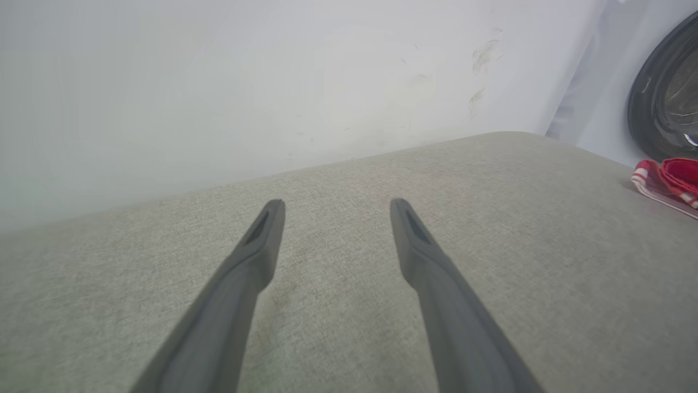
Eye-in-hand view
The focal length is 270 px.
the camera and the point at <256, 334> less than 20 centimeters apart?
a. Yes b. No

a

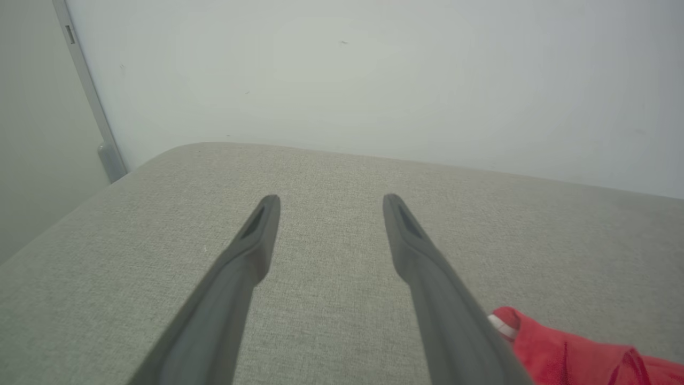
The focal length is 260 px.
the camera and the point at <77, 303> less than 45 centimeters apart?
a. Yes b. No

a

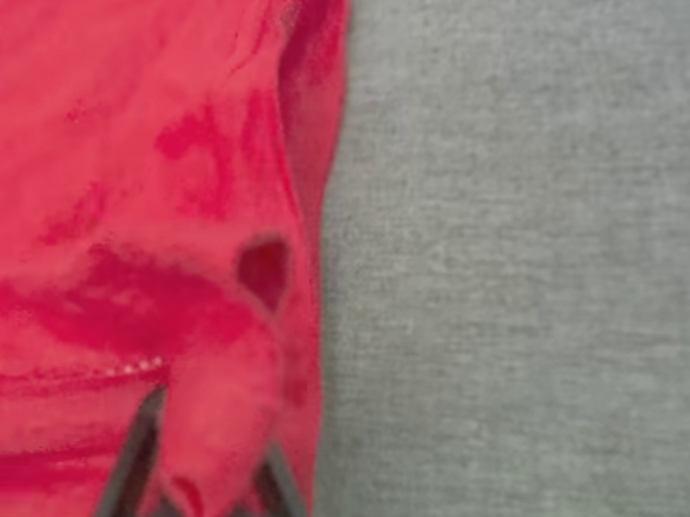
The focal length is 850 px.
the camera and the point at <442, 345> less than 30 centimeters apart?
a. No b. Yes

b

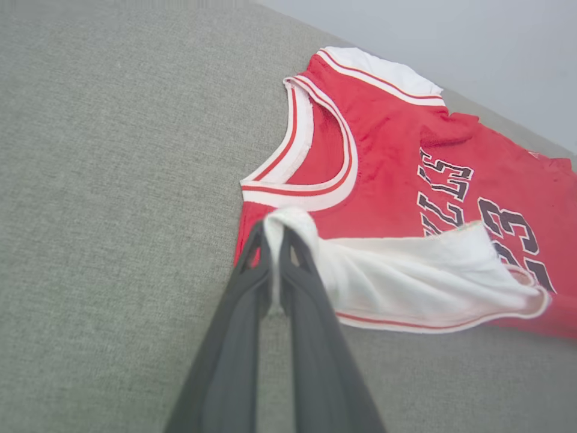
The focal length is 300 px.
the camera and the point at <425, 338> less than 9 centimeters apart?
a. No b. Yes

a

